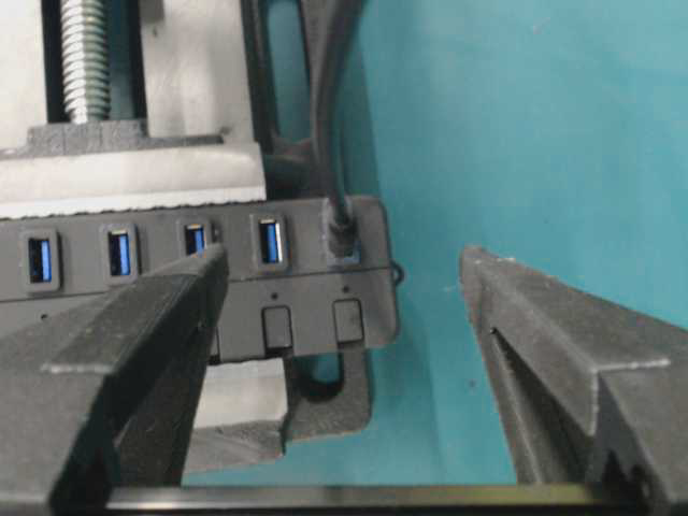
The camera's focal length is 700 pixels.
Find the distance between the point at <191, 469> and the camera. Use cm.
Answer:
20
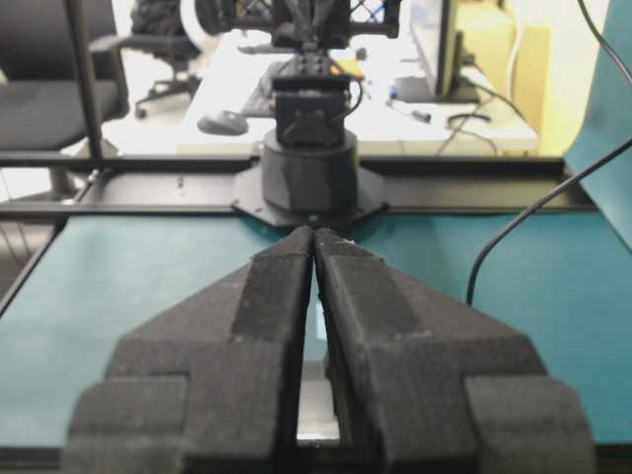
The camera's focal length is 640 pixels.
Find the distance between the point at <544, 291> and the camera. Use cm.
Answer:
57
